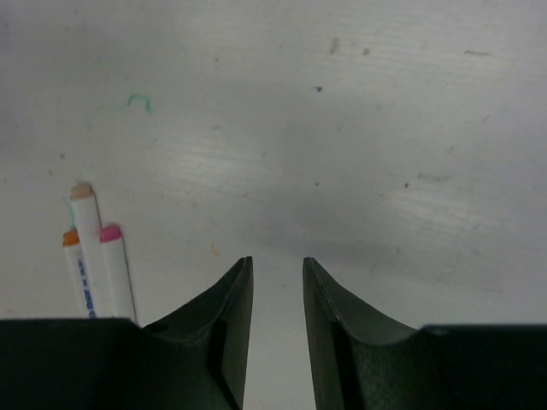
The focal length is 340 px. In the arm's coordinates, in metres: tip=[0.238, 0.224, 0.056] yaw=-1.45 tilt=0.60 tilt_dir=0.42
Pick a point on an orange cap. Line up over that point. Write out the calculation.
Orange cap: at (71, 238)
Spot straight below the gripper: (293, 219)
Gap right in the picture: about -0.146 m
Gap up in the picture: about -0.021 m
Picture right, in the arm's axes = (cos(yaw), sin(yaw)) = (cos(-1.45), sin(-1.45)) = (0.121, -0.993)
Picture up, in the arm's axes = (-sin(yaw), cos(yaw)) = (0.993, 0.121)
Move = gap right * picture right + gap up * picture up = -0.146 * (0.121, -0.993) + (-0.021) * (0.993, 0.121) = (-0.039, 0.142) m
New position = tip + move = (0.238, 0.224) + (-0.039, 0.142) = (0.199, 0.366) m
Distance to move = sqrt((-0.039)^2 + 0.142^2) = 0.147 m
Lined up already (within 0.02 m)? 0.147 >= 0.02, so no
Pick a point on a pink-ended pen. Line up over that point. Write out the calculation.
Pink-ended pen: at (113, 247)
Spot straight below the gripper: (293, 219)
Gap right in the picture: about -0.117 m
Gap up in the picture: about -0.025 m
Picture right, in the arm's axes = (cos(yaw), sin(yaw)) = (cos(-1.45), sin(-1.45)) = (0.121, -0.993)
Picture up, in the arm's axes = (-sin(yaw), cos(yaw)) = (0.993, 0.121)
Move = gap right * picture right + gap up * picture up = -0.117 * (0.121, -0.993) + (-0.025) * (0.993, 0.121) = (-0.039, 0.113) m
New position = tip + move = (0.238, 0.224) + (-0.039, 0.113) = (0.199, 0.337) m
Distance to move = sqrt((-0.039)^2 + 0.113^2) = 0.120 m
Lined up already (within 0.02 m)? 0.120 >= 0.02, so no
